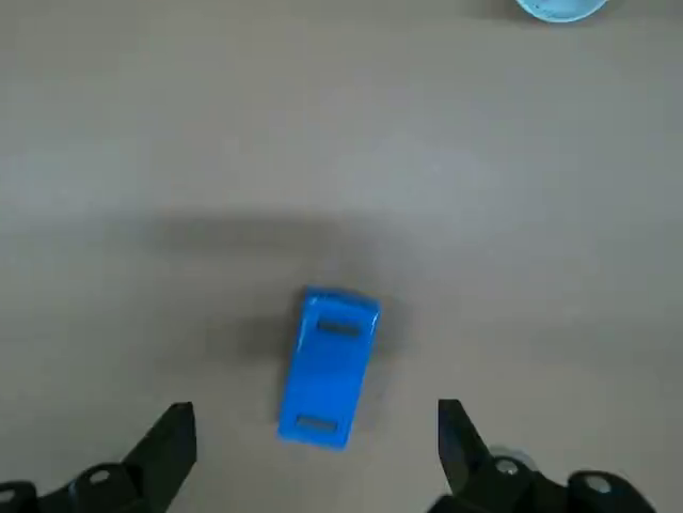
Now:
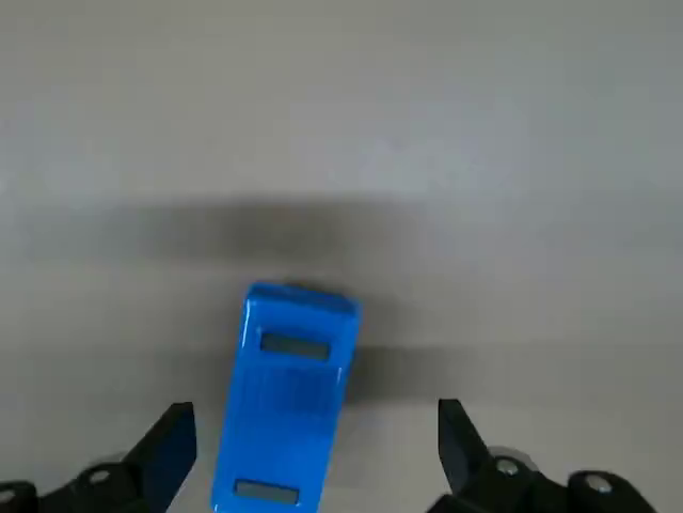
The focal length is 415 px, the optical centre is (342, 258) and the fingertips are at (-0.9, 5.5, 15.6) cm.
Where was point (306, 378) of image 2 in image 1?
[344, 350]
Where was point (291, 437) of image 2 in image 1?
[333, 388]
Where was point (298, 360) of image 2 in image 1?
[339, 339]
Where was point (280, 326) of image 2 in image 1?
[330, 317]
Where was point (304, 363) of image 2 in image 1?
[343, 341]
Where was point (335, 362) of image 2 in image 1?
[364, 341]
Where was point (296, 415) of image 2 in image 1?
[336, 373]
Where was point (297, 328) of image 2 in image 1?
[340, 318]
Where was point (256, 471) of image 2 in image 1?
[312, 408]
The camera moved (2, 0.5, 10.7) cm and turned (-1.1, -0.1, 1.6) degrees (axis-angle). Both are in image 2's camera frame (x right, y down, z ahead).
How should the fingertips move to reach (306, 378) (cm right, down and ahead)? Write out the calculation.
In image 1: (344, 350)
Lens distortion: small
Without the rotation = (344, 350) rotated by (1.1, 0.1, -1.6) degrees = (347, 342)
Parallax in x = 347 - 306 = 41 px
Pixels from centre = 347 - 342 = 5 px
Depth = (focal length × move right - pixels from centre × move ahead) / parallax = (415 × 2 - 5 × 10.7) / 41 = (830 - 53.5) / 41 = 776.5 / 41 = 18.9 cm
Right of the camera = (x - centre x) × depth / focal length = (306 - 342) × 18.9 / 415 = -1.6 cm
Down from the camera = (y - centre y) × depth / focal length = (378 - 258) × 18.9 / 415 = 5.5 cm
From the fingertips = (right, down, depth) - fingertips = (-1.6, 5.5, 18.9) - (-0.9, 5.5, 15.6) = (-0.7, 0.0, 3.3) cm
If I closed now, would that point be between the fingertips? no
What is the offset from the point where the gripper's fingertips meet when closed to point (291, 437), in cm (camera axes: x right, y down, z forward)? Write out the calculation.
In image 1: (333, 388)
Lens distortion: small
Without the rotation = (333, 388) rotated by (1.1, 0.1, -1.6) degrees = (337, 379)
Parallax in y = 379 - 437 = -58 px
Pixels from centre = 379 - 258 = 121 px
Depth = (focal length × move down - pixels from centre × move ahead) / parallax = (415 × 0.5 - 121 × 10.7) / (-58) = (207.5 - 1294.7) / (-58) = -1087.2 / (-58) = 18.7 cm
Right of the camera = (x - centre x) × depth / focal length = (291 - 342) × 18.7 / 415 = -2.3 cm
Down from the camera = (y - centre y) × depth / focal length = (437 - 258) × 18.7 / 415 = 8.1 cm
From the fingertips = (right, down, depth) - fingertips = (-2.3, 8.1, 18.7) - (-0.9, 5.5, 15.6) = (-1.4, 2.6, 3.1) cm
If I closed now, would that point be between the fingertips? no
